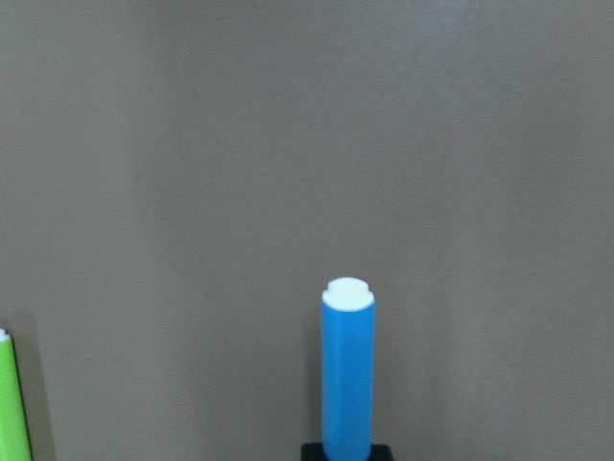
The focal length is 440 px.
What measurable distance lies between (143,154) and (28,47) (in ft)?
0.258

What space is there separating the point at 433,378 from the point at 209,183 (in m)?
0.136

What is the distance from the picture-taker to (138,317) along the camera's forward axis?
21.8 centimetres

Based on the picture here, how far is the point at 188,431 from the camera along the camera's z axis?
0.718ft

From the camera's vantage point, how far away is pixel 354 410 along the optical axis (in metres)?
0.135

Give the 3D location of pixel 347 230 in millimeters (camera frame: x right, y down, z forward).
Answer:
(18, 0, 200)

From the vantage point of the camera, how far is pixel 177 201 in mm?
211

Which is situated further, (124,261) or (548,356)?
(124,261)

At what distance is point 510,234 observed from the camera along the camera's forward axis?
0.190m

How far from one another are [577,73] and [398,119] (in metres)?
0.074

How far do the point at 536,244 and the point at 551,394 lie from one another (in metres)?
0.066

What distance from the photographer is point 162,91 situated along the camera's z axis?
0.207 m

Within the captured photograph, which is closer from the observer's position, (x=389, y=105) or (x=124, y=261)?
(x=389, y=105)

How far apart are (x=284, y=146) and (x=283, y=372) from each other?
4.15 inches

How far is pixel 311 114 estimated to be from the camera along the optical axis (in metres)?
0.198

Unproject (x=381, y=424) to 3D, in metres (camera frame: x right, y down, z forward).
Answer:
(0.034, 0.091, 0.204)

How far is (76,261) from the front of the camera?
221 mm

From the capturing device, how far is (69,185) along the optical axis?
21.8 cm

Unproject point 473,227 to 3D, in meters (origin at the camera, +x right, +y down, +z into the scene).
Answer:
(0.072, -0.001, 0.192)

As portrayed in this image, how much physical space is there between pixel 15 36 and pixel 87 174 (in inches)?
3.00

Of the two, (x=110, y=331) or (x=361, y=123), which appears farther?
(x=110, y=331)
